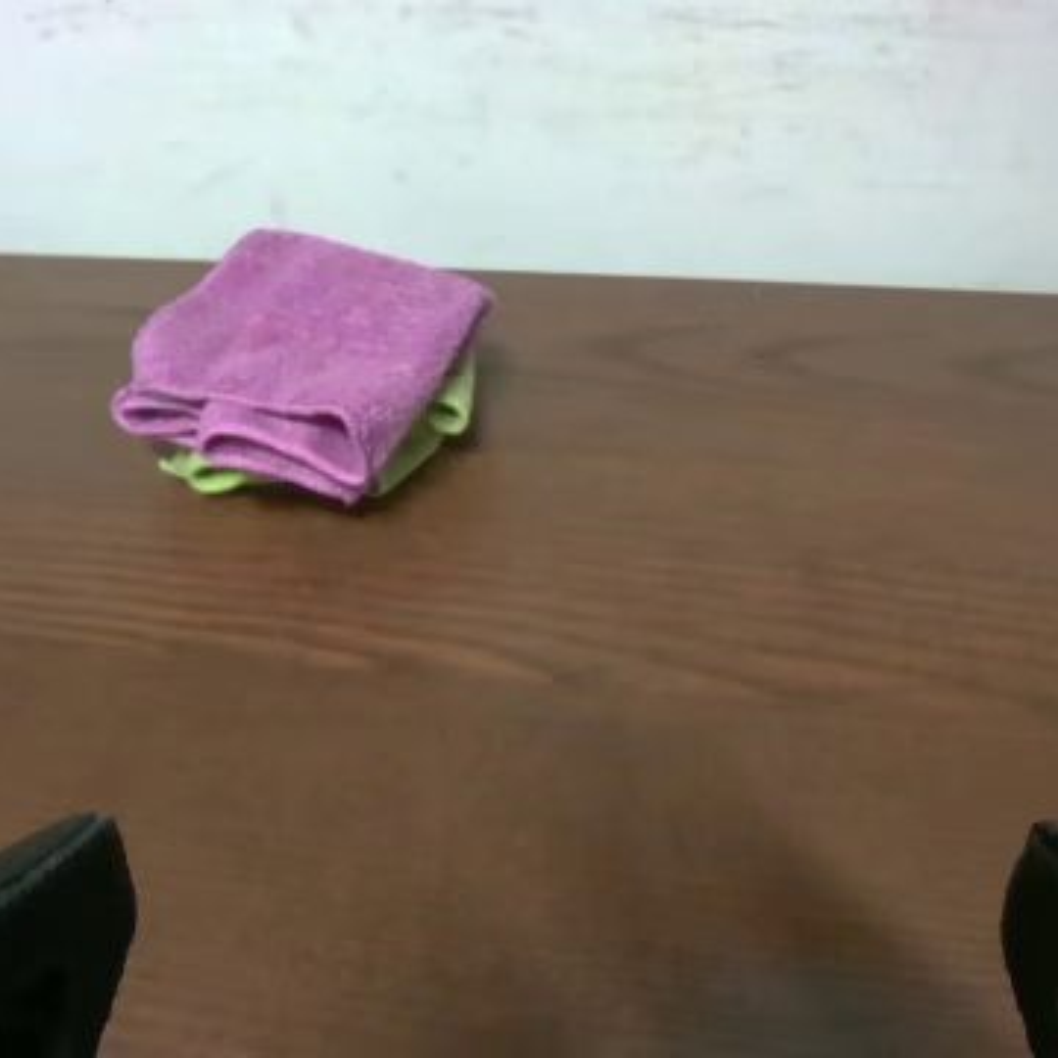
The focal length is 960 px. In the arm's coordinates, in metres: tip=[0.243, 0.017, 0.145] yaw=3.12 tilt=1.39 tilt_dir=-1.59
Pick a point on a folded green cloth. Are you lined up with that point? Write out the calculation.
Folded green cloth: at (412, 456)
Going straight down, the gripper lands: below the image
Offset right in the image ≈ -0.063 m
Offset up in the image ≈ 0.291 m
Image right, in the arm's axes = (cos(yaw), sin(yaw)) = (cos(3.12), sin(3.12)) = (-1.000, 0.022)
Image up, in the arm's axes = (-sin(yaw), cos(yaw)) = (-0.022, -1.000)
Move = offset right * image right + offset up * image up = -0.063 * (-1.000, 0.022) + 0.291 * (-0.022, -1.000) = (0.057, -0.292) m
New position = tip + move = (0.243, 0.017) + (0.057, -0.292) = (0.300, -0.275) m
Length of the move = sqrt(0.057^2 + (-0.292)^2) = 0.298 m
Lined up (within 0.02 m)? 0.298 >= 0.02, so no
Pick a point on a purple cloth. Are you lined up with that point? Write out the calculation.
Purple cloth: at (304, 351)
Going straight down, the gripper lands: below the image
Offset right in the image ≈ -0.108 m
Offset up in the image ≈ 0.308 m
Image right, in the arm's axes = (cos(yaw), sin(yaw)) = (cos(3.12), sin(3.12)) = (-1.000, 0.022)
Image up, in the arm's axes = (-sin(yaw), cos(yaw)) = (-0.022, -1.000)
Move = offset right * image right + offset up * image up = -0.108 * (-1.000, 0.022) + 0.308 * (-0.022, -1.000) = (0.101, -0.310) m
New position = tip + move = (0.243, 0.017) + (0.101, -0.310) = (0.344, -0.293) m
Length of the move = sqrt(0.101^2 + (-0.310)^2) = 0.326 m
Lined up (within 0.02 m)? 0.326 >= 0.02, so no
